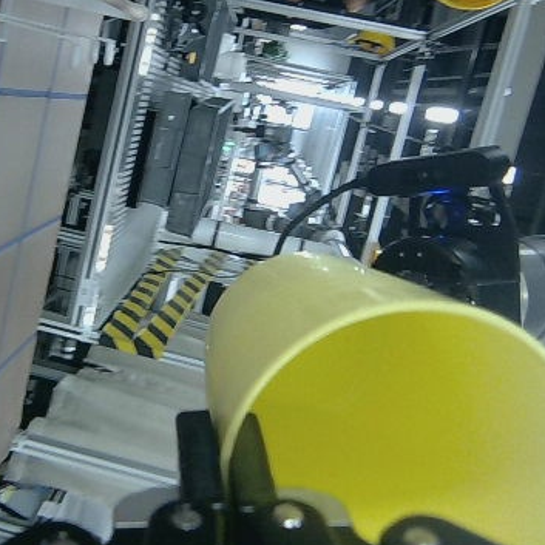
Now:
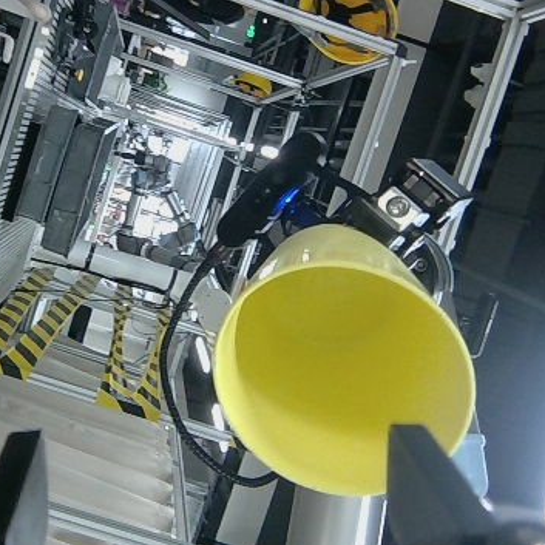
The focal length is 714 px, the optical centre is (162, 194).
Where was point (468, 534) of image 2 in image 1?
on the gripper
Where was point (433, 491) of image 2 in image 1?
on the gripper
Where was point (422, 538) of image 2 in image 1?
on the gripper
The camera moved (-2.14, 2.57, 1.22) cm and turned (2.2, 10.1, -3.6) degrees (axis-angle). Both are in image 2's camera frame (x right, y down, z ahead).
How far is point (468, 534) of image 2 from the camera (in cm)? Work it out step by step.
In image 1: it moves with the camera, so can't triangulate
Depth ≈ 11.3 cm
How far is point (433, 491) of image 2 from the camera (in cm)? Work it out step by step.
In image 1: it moves with the camera, so can't triangulate
Depth ≈ 12.8 cm
